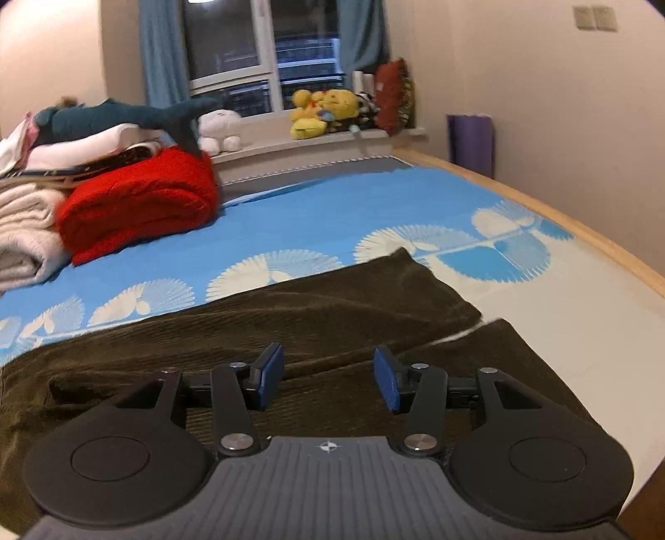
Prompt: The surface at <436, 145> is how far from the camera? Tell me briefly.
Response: 1.362 metres, roughly.

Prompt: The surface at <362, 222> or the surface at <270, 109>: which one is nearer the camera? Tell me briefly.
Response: Going with the surface at <362, 222>.

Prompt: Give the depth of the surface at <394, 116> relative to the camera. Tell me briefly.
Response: Roughly 1.303 metres.

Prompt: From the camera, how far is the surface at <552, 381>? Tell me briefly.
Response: Roughly 0.290 metres.

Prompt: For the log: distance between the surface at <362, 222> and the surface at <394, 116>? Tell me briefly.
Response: Straight line: 0.854 metres.

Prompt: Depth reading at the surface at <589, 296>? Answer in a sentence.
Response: I'd say 0.397 metres.

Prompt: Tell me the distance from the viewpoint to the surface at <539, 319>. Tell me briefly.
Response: About 0.387 metres from the camera.

